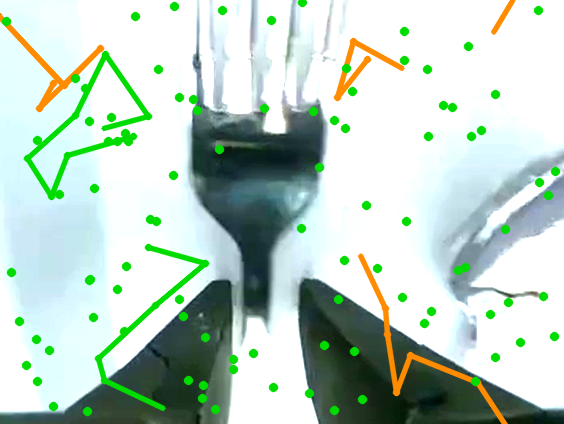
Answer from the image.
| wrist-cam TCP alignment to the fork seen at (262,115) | left by 0.1 inches / up by 1.6 inches |
